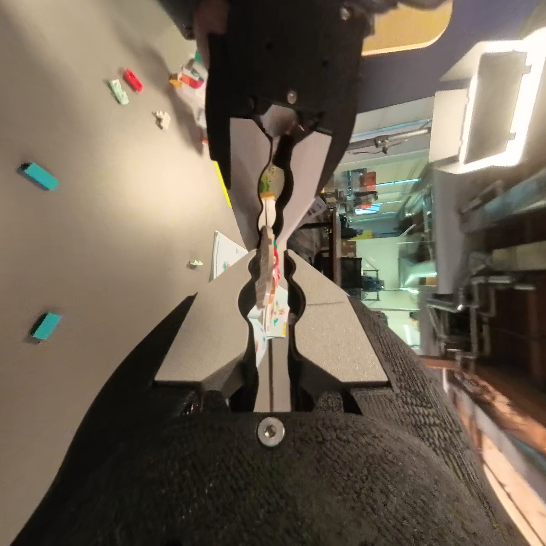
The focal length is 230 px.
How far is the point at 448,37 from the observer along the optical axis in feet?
4.662

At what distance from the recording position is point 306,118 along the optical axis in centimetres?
14.1

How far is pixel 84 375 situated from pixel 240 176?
0.188m

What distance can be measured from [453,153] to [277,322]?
2.320 feet

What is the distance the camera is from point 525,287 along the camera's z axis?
3.006 m

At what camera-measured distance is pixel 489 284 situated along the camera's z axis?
367.2cm

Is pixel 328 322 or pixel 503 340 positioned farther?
pixel 503 340

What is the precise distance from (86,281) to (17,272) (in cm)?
3.9

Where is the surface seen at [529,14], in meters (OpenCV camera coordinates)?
(1.454, -1.467, 1.299)

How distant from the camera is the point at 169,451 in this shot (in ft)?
0.155

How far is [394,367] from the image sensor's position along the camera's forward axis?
68 millimetres

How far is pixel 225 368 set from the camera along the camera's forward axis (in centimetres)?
6.8

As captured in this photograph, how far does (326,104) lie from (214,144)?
0.069m

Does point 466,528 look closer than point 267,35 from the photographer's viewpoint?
Yes

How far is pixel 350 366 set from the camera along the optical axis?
68 mm

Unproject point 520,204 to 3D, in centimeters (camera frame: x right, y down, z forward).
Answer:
(292.5, -80.7, 270.3)

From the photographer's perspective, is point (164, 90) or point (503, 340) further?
point (503, 340)

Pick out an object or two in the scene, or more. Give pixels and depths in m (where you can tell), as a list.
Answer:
- yellow sheet (223, 186)
- instruction booklet (227, 257): 0.373 m
- red brick (133, 80): 0.215 m
- assembly (264, 274)
